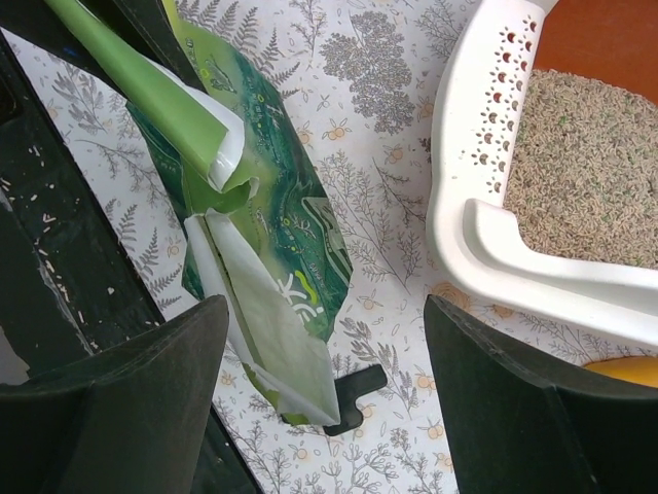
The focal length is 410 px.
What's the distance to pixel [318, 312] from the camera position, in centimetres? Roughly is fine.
25 centimetres
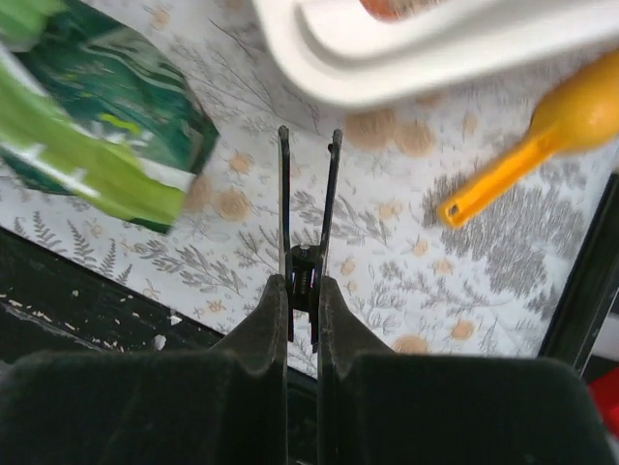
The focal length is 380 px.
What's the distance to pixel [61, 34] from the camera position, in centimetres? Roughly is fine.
23 centimetres
